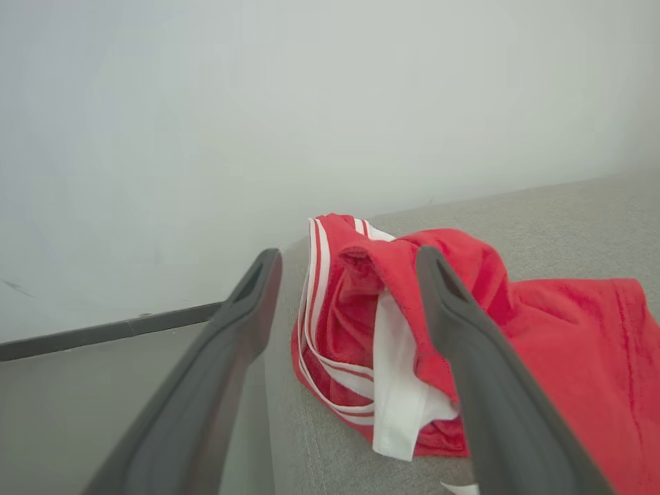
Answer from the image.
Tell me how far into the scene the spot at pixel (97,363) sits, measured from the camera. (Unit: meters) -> I'd estimate 0.711 m.
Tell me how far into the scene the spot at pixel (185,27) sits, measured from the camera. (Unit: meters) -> I'd estimate 0.502 m.
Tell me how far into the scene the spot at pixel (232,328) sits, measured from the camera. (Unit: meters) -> I'd estimate 0.082 m.
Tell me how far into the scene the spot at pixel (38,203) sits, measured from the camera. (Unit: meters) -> I'd estimate 0.583 m.
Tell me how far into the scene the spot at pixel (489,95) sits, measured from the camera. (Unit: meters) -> I'd estimate 0.637 m.
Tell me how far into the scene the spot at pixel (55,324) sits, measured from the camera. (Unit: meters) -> I'd estimate 0.714 m.
